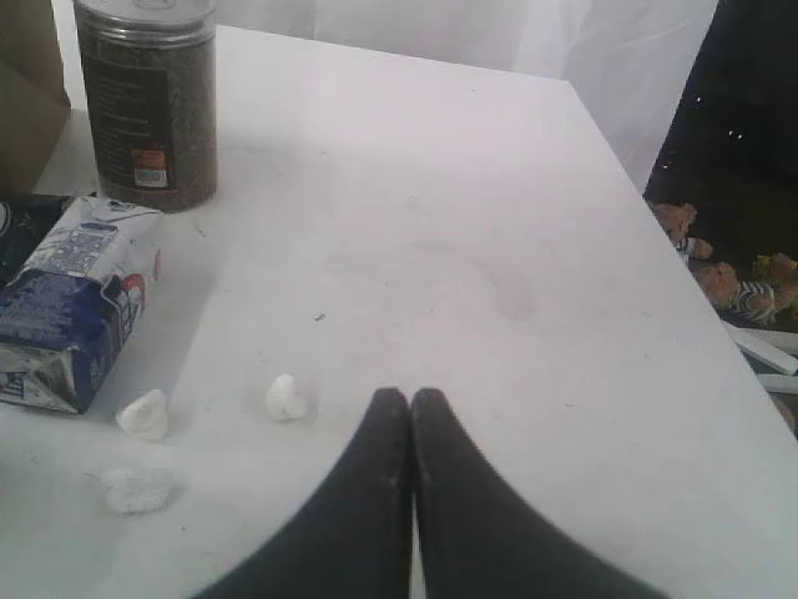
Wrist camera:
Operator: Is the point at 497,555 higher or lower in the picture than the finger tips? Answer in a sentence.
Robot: In the picture, the point at 497,555 appears lower than the finger tips.
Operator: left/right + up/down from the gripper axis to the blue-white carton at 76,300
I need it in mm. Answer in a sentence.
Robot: You'd move 135mm left and 28mm down.
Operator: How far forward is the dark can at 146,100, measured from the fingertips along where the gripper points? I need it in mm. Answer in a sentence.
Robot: The dark can at 146,100 is 258mm ahead.
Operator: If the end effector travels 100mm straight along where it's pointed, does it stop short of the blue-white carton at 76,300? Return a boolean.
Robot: True
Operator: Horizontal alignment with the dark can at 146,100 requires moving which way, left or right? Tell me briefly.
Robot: Looks like left.
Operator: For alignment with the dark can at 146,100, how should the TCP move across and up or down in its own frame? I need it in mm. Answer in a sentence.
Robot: You'd move 139mm left and 44mm up.
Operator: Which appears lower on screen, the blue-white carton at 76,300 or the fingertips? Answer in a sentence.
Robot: The fingertips are lower in the picture.
